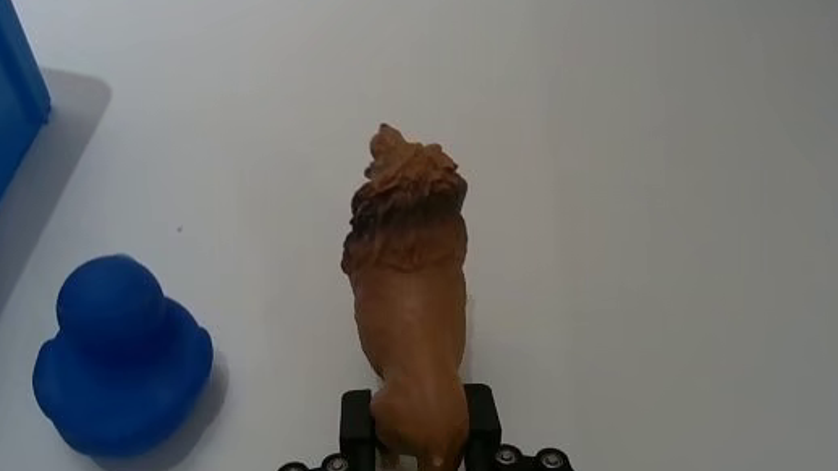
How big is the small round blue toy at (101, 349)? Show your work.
Physical size ≈ 4.6 cm
Edges: (57, 304), (177, 428)
Size in pixels = sqrt((177 - 57)^2 + (428 - 304)^2) = 173 px
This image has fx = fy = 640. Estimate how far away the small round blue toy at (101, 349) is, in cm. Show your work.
Depth = focal length * physical size / size in pixels = 640 * 4.6 / 173 = 17.0 cm
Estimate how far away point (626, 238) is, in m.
0.249
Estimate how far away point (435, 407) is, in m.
0.156
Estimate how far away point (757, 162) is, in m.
0.282
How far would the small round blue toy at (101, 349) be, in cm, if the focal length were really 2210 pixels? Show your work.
Depth = focal length * physical size / size in pixels = 2210 * 4.6 / 173 = 58.8 cm
